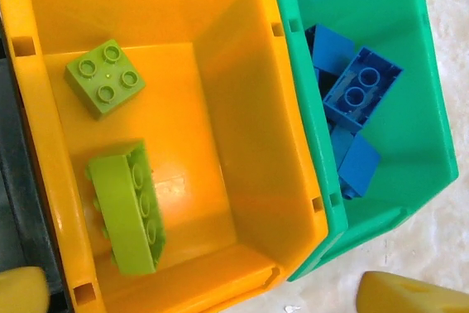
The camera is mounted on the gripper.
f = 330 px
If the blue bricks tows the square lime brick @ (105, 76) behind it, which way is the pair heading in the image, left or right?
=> right
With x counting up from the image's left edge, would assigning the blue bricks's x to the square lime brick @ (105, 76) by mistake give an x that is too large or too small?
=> too large
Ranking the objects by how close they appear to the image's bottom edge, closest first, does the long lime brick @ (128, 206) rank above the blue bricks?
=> yes
